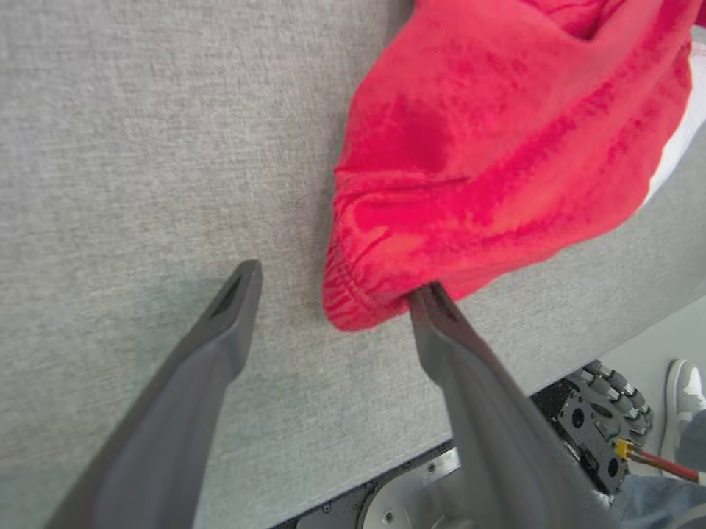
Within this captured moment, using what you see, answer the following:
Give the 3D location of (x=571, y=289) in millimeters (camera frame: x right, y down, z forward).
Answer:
(109, 13, 188)

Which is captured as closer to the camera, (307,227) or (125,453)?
(125,453)

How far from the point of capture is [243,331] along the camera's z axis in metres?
0.083

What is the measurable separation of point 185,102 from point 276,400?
0.097 meters

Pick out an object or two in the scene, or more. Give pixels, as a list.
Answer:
- garment (477,148)

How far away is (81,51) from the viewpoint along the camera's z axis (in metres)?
0.087

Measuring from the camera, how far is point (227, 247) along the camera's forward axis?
107 millimetres

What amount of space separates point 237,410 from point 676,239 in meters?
0.281

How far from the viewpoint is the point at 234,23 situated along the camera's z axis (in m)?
0.105

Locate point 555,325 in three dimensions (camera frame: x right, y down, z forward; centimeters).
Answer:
(9.9, 3.0, 18.5)

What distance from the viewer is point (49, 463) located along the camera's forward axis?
88 mm

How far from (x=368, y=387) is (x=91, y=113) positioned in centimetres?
12.4

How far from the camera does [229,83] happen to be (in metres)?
0.105

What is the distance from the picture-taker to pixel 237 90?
106 millimetres

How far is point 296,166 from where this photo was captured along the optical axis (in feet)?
0.379

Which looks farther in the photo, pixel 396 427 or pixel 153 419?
pixel 396 427

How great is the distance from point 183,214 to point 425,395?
11.3 cm

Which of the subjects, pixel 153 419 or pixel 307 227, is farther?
pixel 307 227
